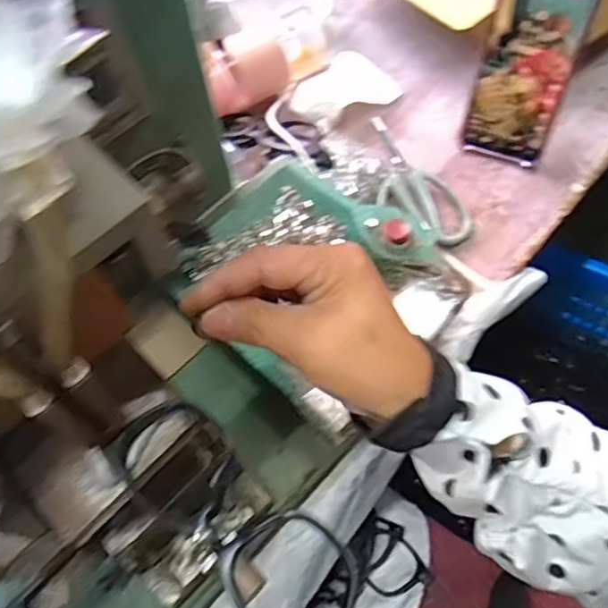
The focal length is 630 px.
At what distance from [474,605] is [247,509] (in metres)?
0.244

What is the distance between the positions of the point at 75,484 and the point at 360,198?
0.346 metres

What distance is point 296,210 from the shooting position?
49.8 cm

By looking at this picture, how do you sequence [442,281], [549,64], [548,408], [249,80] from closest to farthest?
1. [548,408]
2. [442,281]
3. [549,64]
4. [249,80]

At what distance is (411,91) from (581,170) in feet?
0.605

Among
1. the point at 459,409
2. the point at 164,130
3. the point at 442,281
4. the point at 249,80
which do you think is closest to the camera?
the point at 459,409

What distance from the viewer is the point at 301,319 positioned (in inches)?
11.23

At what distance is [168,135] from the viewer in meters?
0.400

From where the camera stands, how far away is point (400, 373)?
0.278 m

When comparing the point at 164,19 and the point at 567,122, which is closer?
the point at 164,19

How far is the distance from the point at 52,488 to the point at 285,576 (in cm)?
20.7

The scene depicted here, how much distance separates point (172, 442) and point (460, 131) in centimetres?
42.4

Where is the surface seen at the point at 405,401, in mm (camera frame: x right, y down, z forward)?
(44, 41, 279)

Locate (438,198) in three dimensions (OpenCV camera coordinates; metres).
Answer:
(0.121, -0.096, 0.565)

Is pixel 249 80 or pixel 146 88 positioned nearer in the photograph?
pixel 146 88

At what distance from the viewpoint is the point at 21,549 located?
0.913 ft

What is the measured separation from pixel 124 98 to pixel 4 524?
0.222 meters

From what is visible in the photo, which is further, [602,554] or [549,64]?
[549,64]

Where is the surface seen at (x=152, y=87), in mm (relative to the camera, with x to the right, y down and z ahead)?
(-89, -127, 362)

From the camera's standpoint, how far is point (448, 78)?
24.50 inches

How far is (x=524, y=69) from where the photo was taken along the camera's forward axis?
1.747ft

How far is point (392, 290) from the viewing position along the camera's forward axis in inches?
18.48

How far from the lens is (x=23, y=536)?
280 millimetres
